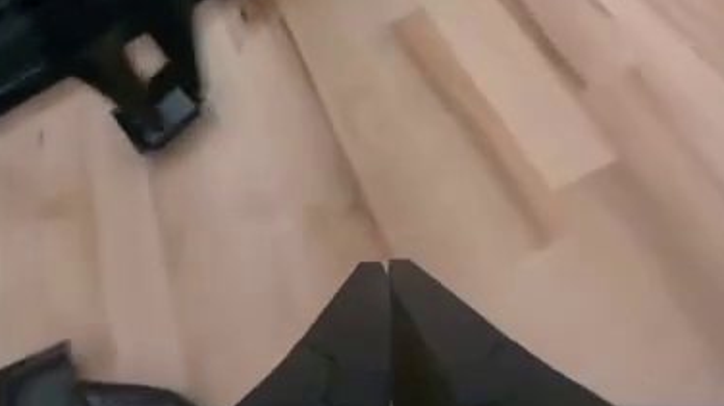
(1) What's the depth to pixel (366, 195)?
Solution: 38.4 cm
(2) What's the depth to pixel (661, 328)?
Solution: 30.1 cm
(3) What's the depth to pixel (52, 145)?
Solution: 49.8 cm
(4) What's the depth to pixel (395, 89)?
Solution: 41.5 cm
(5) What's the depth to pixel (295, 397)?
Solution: 6.2 cm
